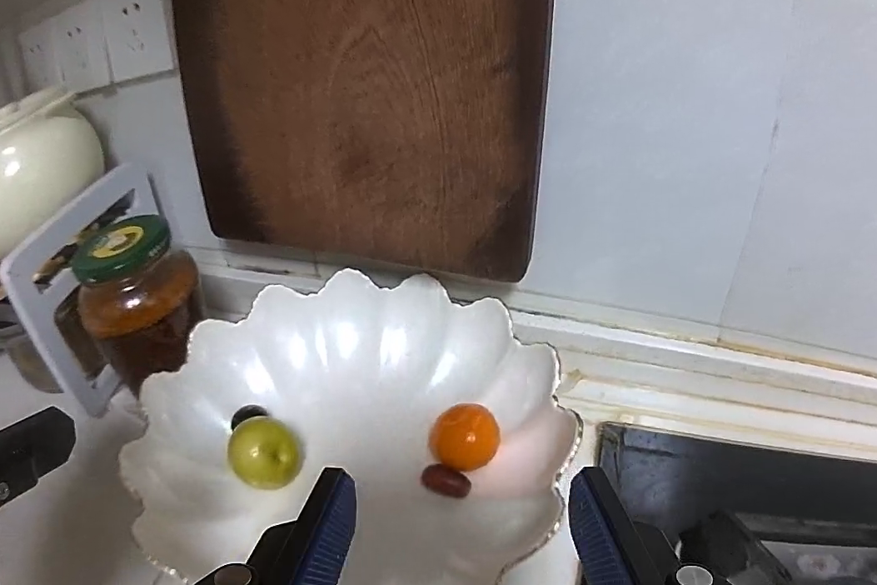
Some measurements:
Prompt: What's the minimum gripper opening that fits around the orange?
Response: 4.2 cm

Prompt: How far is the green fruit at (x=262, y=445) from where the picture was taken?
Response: 29.4 cm

